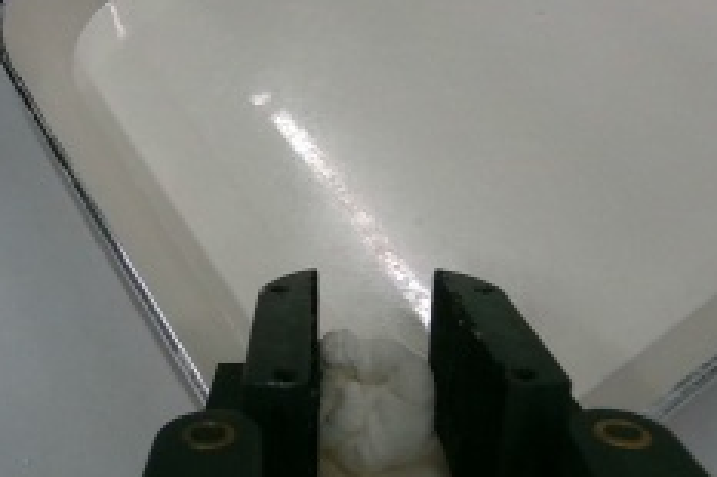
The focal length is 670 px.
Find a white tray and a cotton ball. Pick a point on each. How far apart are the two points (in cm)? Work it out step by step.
White tray: pixel (576, 106), depth ~ 12.9 cm
Cotton ball: pixel (376, 386), depth ~ 9.0 cm
Offset in the image plane ~ 6.4 cm
Depth offset = 12.9 - 9.0 = 3.9 cm
Total distance = sqrt(offset in the image plane**2 + depth offset**2) = sqrt(6.4**2 + 3.9**2) = 7.5 cm
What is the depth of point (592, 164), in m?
0.12
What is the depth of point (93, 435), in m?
0.12
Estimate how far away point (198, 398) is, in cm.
11.9
